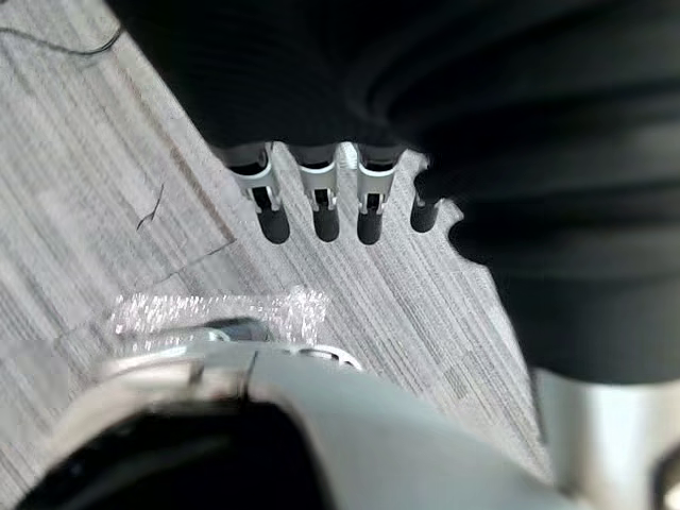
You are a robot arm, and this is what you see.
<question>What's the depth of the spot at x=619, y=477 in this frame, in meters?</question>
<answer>About 0.067 m</answer>
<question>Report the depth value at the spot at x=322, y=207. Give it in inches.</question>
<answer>About 6.9 in</answer>
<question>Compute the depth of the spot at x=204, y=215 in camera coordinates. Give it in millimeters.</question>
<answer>About 527 mm</answer>
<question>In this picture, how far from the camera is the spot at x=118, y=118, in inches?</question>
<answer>About 20.0 in</answer>
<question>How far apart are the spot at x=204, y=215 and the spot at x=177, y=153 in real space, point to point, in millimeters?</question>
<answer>About 107 mm</answer>
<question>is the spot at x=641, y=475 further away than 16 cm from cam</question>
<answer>No</answer>
